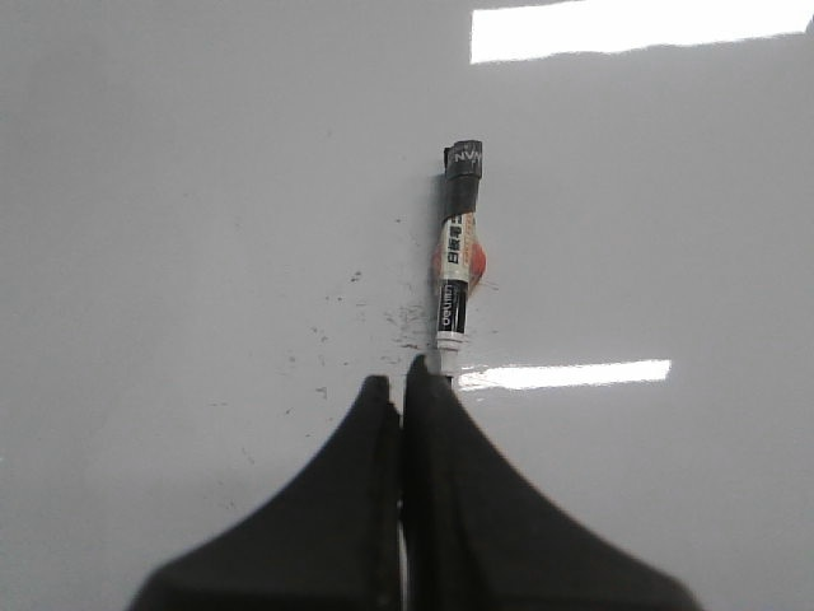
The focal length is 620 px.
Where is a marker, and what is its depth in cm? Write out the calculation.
Pixel: (459, 257)
Endpoints: (459, 141), (459, 349)
Apparent size = 349 - 141 = 208 px
Real size ≈ 11.5 cm
Distance = focal length · real size / apparent size = 620 · 11.5 / 208 = 34.3 cm
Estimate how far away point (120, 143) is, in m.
0.379
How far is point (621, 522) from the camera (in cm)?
32.6
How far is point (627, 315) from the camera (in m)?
0.350
